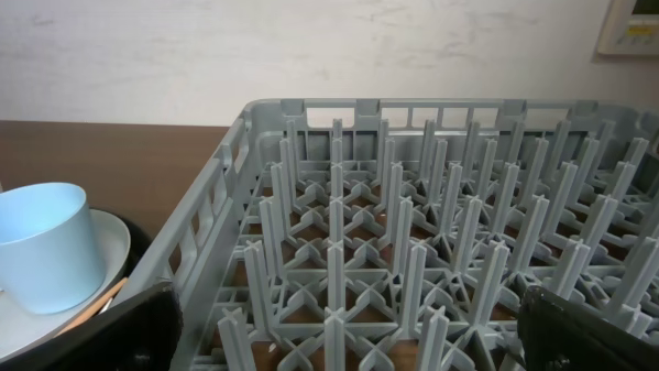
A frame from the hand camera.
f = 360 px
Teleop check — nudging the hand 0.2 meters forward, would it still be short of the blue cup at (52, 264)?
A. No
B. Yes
A. No
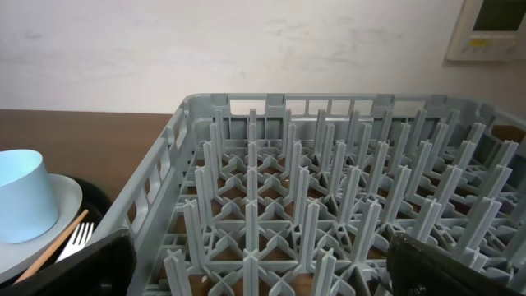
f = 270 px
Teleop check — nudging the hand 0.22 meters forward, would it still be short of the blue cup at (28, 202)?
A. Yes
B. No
B. No
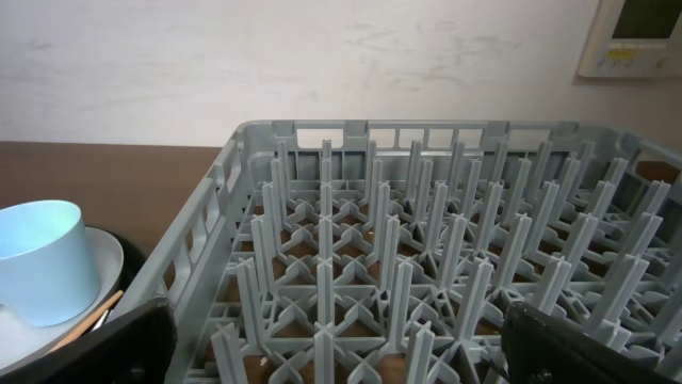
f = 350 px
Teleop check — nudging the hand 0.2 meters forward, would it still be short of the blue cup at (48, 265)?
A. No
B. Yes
A. No
